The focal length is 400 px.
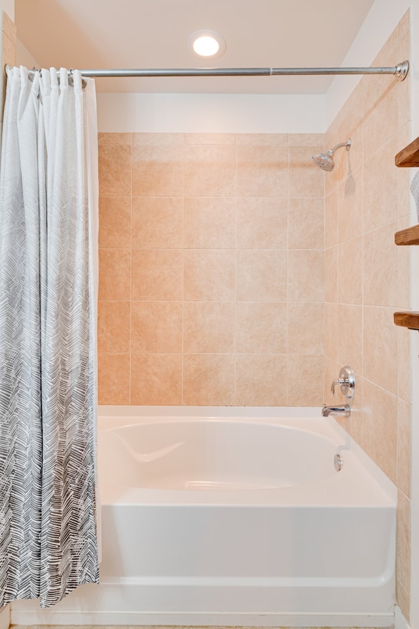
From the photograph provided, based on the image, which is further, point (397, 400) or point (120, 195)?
point (120, 195)

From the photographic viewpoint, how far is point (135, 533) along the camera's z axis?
147 cm

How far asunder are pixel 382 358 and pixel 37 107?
62.7 inches

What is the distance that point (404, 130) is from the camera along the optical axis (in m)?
1.37

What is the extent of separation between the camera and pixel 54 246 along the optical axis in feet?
4.56

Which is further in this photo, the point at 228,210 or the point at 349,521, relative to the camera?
the point at 228,210

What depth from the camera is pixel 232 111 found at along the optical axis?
238cm

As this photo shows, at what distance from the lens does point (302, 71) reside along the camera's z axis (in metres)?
1.42

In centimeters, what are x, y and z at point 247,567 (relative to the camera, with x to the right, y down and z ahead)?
(14, 92, 145)

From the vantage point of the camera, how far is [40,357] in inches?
55.1

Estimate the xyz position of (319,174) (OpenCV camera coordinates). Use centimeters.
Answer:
(66, -84, 239)

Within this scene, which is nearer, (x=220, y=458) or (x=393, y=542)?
(x=393, y=542)

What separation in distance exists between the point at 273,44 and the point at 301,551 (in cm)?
220

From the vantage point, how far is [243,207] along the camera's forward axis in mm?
2389

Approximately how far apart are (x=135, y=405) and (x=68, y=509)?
3.37 ft

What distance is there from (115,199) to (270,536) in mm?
1945

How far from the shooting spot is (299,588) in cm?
145

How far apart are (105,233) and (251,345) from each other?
1.11 meters

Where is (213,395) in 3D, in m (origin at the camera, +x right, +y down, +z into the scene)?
(0.02, 0.49, 2.41)

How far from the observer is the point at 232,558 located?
57.0 inches

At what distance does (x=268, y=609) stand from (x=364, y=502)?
20.8 inches
